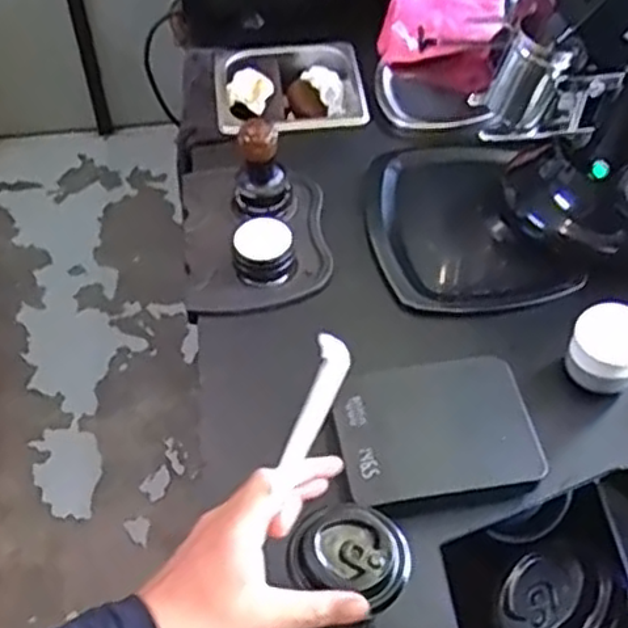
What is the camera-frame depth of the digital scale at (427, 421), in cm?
69.3
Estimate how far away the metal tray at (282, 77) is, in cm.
101.5
